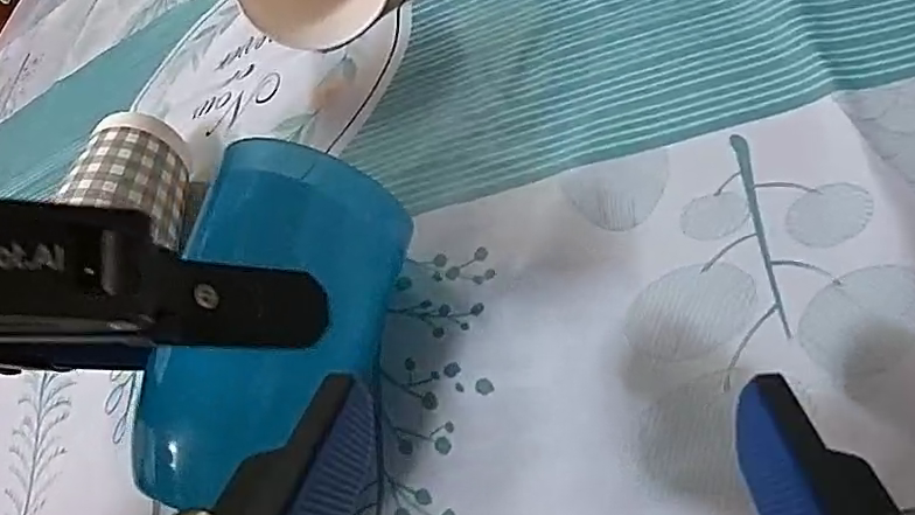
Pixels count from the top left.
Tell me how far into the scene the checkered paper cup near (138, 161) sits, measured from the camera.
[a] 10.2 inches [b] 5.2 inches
a

